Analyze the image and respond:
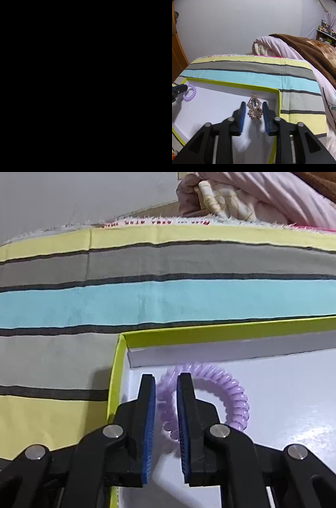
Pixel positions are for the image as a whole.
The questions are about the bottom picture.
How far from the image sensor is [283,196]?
1.300 ft

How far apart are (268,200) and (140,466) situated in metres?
0.517

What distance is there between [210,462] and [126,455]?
0.082ft

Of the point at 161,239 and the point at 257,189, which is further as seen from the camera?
the point at 257,189

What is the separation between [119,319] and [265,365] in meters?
0.109

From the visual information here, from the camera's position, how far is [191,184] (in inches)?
20.40

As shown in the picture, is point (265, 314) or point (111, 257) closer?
point (265, 314)

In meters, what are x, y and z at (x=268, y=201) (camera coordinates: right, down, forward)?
(0.203, -0.272, 0.425)

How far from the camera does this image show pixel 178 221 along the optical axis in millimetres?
270

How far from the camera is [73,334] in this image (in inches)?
6.99

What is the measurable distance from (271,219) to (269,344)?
397 mm

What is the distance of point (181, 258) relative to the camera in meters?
0.226

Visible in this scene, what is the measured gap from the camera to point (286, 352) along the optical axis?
6.25 inches

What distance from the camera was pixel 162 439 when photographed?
13.3 centimetres

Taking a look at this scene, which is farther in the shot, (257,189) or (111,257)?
(257,189)

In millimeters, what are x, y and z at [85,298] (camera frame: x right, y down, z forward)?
(-68, -33, 198)

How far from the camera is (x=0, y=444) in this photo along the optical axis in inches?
4.90
